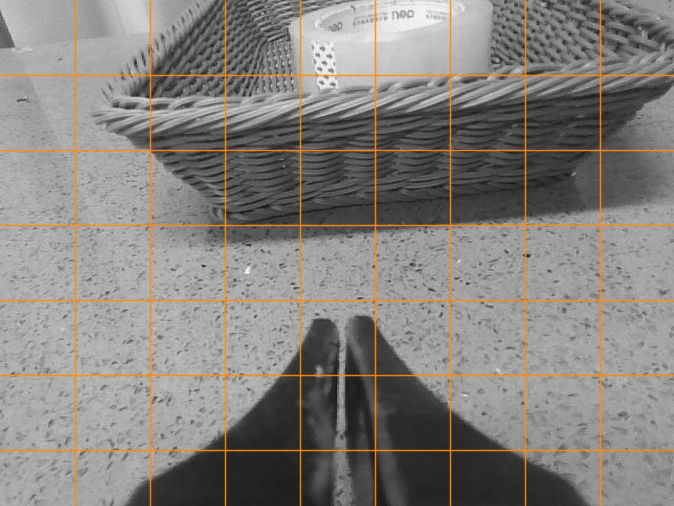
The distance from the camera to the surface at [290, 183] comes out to 22.3 cm.
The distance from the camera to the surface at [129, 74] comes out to 23.5 cm.
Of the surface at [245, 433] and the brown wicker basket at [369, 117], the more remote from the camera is the brown wicker basket at [369, 117].
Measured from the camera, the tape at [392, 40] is 24.7 cm away.
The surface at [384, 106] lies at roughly 18.3 cm from the camera.
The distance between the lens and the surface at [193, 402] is 16.7 cm.
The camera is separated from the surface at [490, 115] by 18.8 cm.
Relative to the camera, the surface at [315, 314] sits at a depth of 19.3 cm.
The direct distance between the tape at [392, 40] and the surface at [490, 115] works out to 8.2 cm.
